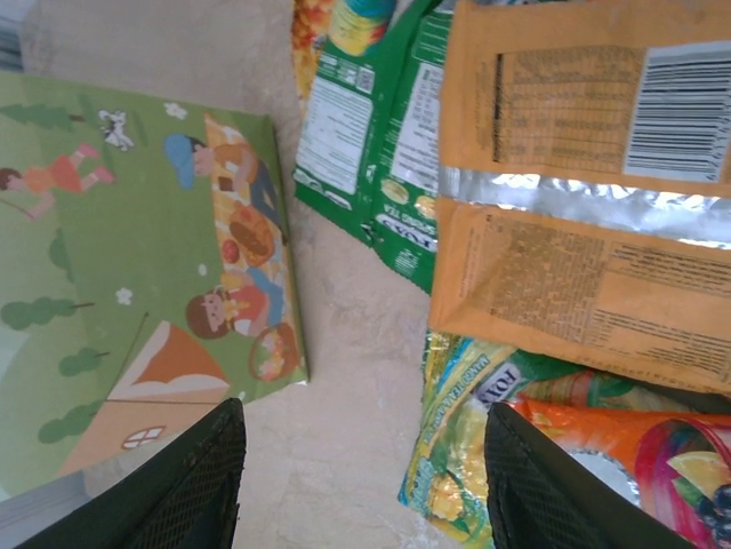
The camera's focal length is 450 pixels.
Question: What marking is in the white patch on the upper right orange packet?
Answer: A barcode with black stripes

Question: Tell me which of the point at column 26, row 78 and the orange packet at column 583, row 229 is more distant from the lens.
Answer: The point at column 26, row 78

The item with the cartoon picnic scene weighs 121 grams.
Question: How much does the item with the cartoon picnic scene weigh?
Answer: 121 grams

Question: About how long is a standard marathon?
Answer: About 42.2 kilometres

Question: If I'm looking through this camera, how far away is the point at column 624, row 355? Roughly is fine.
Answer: 0.18 m

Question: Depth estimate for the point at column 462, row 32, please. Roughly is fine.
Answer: 0.20 m

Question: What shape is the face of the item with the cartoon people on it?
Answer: It looks rectangular.

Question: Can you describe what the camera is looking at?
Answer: Several colourful food packets, mostly orange and green, lie on a pale surface on the right. On the left is a green box or book-like object with cartoon picnic drawings. Two black gripper fingers reach in from the bottom edge.

